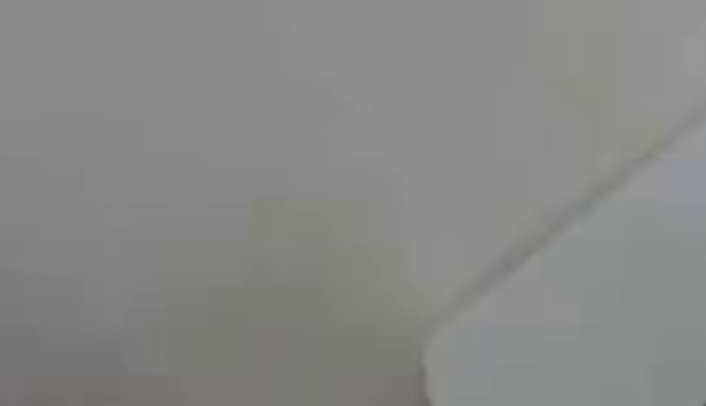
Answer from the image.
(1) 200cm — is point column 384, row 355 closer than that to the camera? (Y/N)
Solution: Y.
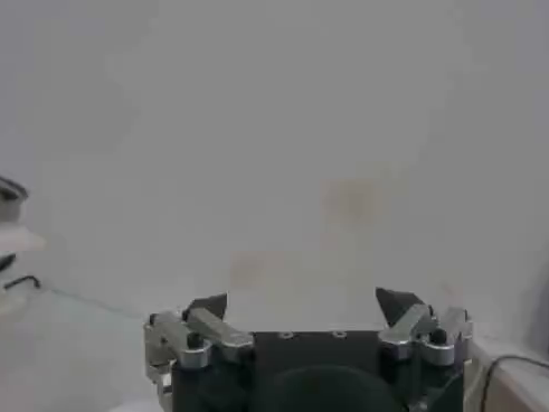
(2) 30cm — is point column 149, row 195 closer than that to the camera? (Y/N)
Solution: N.
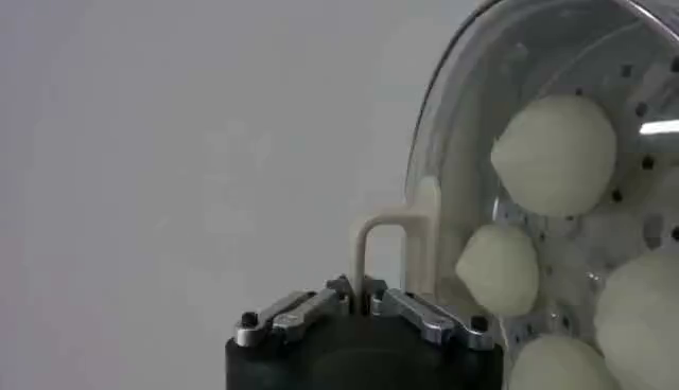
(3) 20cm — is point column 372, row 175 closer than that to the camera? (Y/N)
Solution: N.
